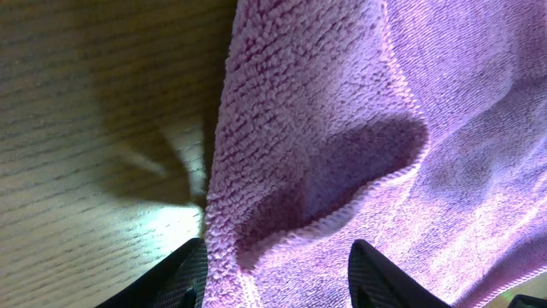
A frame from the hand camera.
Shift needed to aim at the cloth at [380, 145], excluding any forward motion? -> right: 0.042m and up: 0.028m
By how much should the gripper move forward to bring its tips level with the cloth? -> 0.027m
